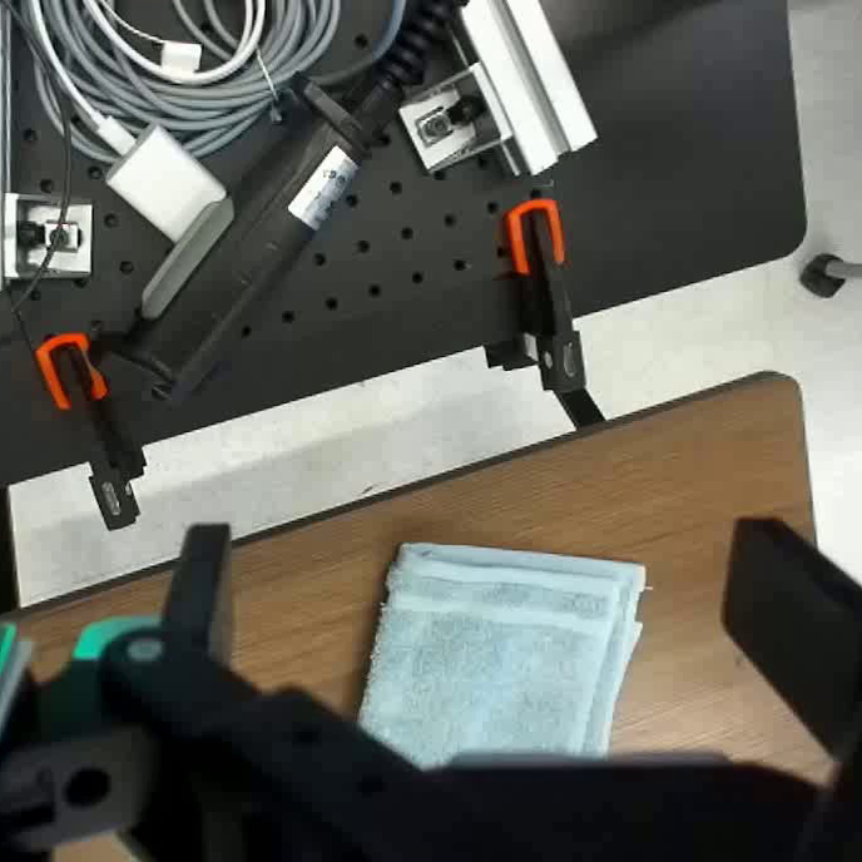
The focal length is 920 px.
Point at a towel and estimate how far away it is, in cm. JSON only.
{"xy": [495, 658], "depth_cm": 60.2}
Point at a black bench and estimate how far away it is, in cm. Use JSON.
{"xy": [382, 312], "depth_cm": 53.3}
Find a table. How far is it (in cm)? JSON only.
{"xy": [694, 462], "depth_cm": 59.8}
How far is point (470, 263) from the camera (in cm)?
52.5
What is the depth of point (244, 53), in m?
0.45
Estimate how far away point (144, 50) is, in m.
0.46
